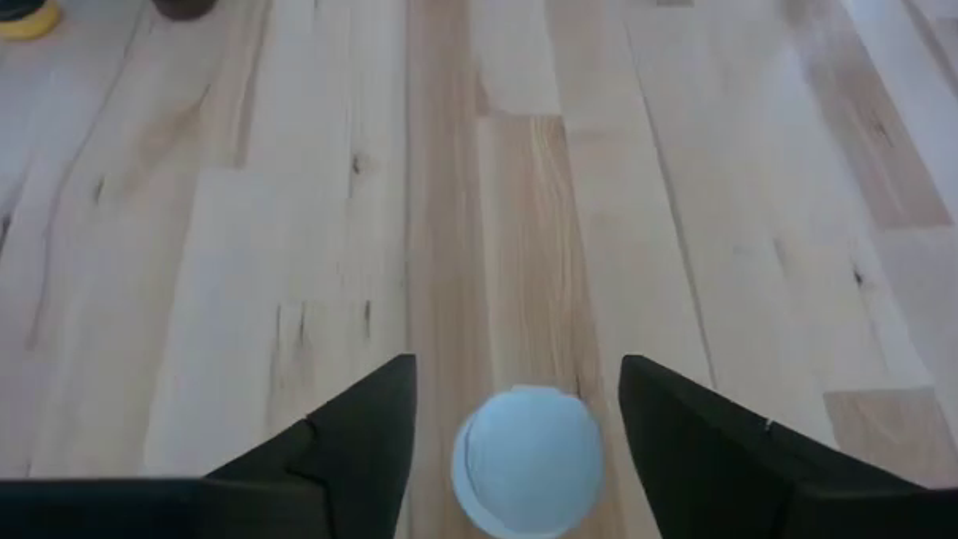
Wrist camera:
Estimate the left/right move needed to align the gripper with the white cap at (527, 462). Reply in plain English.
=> Should be 0.2 cm to the left.
